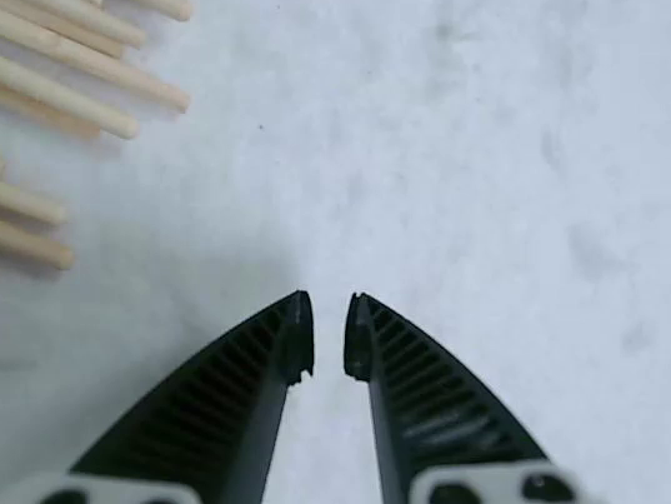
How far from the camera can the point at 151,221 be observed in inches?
5.91

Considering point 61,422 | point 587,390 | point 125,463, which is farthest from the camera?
point 587,390

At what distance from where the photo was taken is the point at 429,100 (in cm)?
17.8

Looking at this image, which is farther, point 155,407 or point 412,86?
point 412,86

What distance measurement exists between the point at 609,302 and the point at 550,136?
0.063 m

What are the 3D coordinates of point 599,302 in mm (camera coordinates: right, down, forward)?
(94, 18, 198)

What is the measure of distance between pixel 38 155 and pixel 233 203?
48 mm

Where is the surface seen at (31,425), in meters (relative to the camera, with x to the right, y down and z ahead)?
(-0.073, 0.042, 0.139)

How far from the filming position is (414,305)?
0.571ft

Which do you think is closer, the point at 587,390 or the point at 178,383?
the point at 178,383

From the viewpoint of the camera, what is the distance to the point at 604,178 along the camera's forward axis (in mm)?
199

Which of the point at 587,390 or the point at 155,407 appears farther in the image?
the point at 587,390

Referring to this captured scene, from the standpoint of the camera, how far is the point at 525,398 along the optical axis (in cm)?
18.7

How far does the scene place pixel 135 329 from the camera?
14.8cm

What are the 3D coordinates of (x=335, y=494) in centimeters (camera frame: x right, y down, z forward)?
(0.0, 7.1, 16.8)

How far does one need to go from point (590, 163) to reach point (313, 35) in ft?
0.350

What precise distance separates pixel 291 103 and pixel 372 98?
2.6cm

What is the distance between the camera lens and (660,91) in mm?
209

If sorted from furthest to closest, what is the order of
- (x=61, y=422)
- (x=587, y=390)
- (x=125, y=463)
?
(x=587, y=390)
(x=61, y=422)
(x=125, y=463)

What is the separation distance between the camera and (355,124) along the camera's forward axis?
17.0 centimetres

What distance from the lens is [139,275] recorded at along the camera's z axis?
0.149 meters

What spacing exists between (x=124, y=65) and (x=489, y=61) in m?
0.115

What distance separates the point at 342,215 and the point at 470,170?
4.7 centimetres
